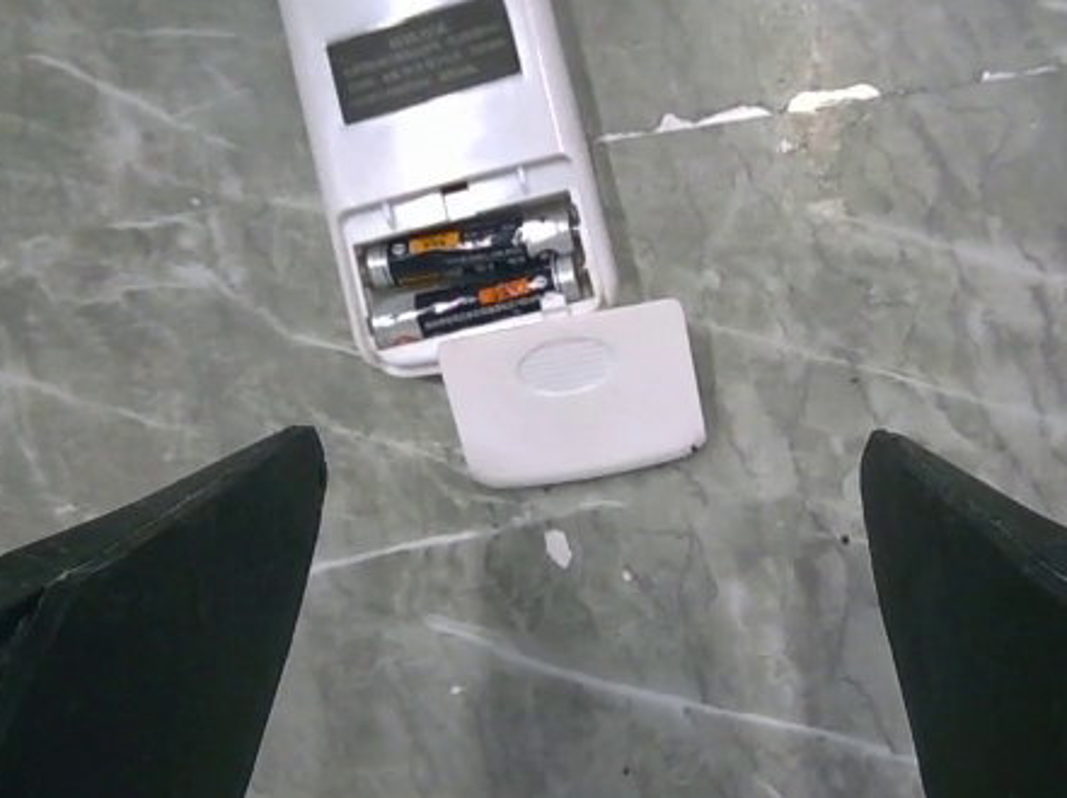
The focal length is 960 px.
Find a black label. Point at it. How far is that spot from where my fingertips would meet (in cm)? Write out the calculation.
Where the fingertips would meet: at (585, 459), depth: about 14.9 cm
Black label: at (448, 49), depth: about 18.6 cm
Forward = object depth - fingertip depth = 18.6 - 14.9 = 3.7 cm
Right of the fingertips: about -2.8 cm
Down from the fingertips: about -7.5 cm
Straight-line distance = sqrt(forward^2 + right^2 + down^2) = sqrt(3.7^2 + (-2.8)^2 + (-7.5)^2) = 8.8 cm
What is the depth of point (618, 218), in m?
0.201
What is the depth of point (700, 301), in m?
0.200
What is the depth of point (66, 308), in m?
0.212
